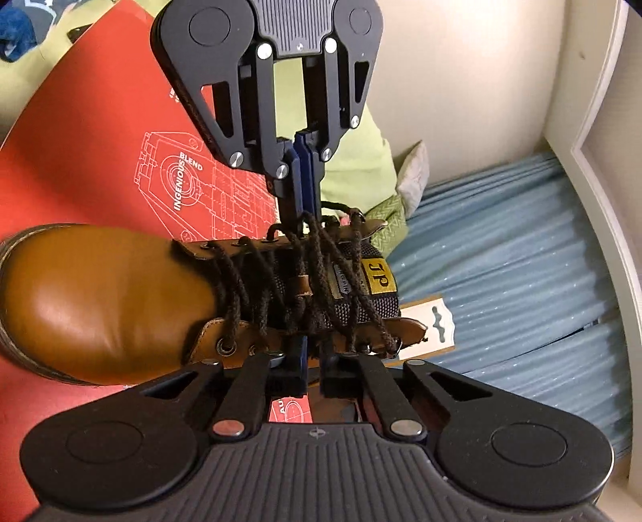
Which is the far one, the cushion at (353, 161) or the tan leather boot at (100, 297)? I'd go with the cushion.
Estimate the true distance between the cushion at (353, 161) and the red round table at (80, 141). About 1.472 meters.
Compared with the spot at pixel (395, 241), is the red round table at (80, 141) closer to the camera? Yes
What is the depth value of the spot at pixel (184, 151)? Somewhere near 0.280 meters.
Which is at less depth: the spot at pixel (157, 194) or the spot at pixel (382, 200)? The spot at pixel (157, 194) is nearer.
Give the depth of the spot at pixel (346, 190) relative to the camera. Depth: 1.717 meters.
